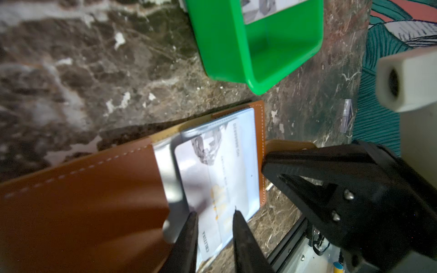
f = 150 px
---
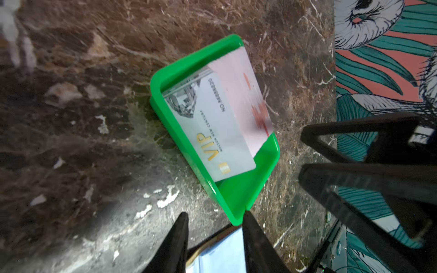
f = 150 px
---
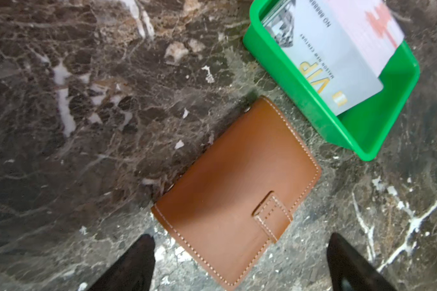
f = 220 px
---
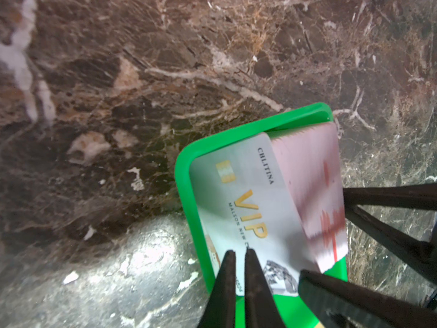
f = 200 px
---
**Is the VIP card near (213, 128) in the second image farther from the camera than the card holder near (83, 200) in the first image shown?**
yes

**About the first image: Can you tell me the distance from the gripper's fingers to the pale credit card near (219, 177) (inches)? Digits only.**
1.0

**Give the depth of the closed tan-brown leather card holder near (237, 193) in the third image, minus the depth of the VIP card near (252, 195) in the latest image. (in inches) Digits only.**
1.9

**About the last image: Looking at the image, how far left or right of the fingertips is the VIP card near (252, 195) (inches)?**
0.3 to the right

